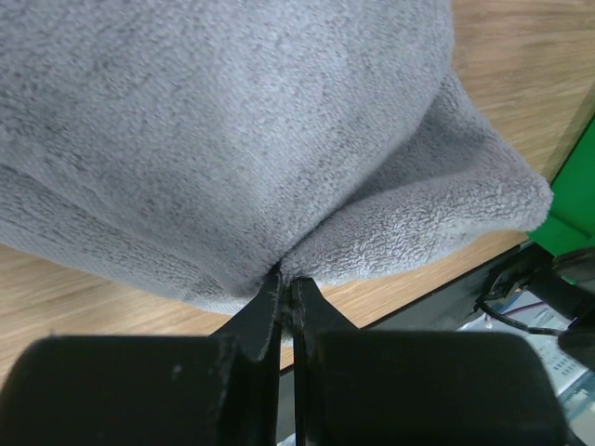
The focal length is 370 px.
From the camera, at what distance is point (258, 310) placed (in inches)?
3.62

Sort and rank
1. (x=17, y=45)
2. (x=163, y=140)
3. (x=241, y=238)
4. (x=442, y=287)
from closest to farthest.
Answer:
(x=17, y=45) → (x=163, y=140) → (x=241, y=238) → (x=442, y=287)

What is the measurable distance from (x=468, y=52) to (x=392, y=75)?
6.9 centimetres

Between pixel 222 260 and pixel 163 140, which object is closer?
pixel 163 140

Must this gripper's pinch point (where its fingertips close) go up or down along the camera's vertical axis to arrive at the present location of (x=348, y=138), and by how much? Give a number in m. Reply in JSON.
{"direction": "up", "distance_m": 0.048}

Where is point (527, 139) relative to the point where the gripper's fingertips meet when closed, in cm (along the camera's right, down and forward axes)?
(16.0, -7.7, 9.8)

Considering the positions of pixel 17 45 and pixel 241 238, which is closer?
pixel 17 45

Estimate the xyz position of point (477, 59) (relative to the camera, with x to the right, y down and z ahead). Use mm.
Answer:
(83, -77, 167)

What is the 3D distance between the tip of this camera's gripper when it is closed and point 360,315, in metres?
0.136

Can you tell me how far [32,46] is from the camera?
0.072m

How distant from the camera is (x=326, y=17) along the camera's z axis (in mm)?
100

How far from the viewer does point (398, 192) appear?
134 mm

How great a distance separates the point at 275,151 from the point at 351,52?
37mm

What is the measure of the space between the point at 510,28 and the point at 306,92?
123mm

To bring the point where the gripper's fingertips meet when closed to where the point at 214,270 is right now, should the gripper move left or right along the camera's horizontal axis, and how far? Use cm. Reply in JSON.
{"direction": "left", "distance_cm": 2.5}

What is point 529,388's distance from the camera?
0.031 meters

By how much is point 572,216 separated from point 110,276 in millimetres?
353

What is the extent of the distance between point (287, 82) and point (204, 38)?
2.7cm

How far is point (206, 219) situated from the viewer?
0.112m

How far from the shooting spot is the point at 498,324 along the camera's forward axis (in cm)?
43.7

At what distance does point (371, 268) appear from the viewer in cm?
13.0

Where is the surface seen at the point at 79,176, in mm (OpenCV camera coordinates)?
(-53, -12, 88)

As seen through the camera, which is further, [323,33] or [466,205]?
[466,205]

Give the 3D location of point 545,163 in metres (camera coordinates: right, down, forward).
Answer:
(0.197, -0.050, 0.289)

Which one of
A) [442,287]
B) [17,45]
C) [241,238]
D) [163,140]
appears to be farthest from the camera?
[442,287]

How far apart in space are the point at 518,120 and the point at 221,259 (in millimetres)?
205

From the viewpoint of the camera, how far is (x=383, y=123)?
0.415 feet
